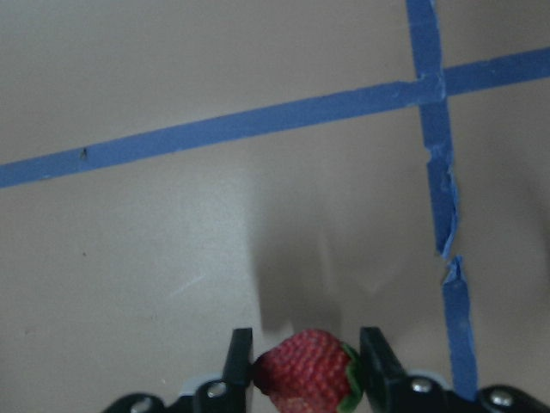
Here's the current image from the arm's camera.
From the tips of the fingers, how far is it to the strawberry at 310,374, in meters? 0.033 meters.
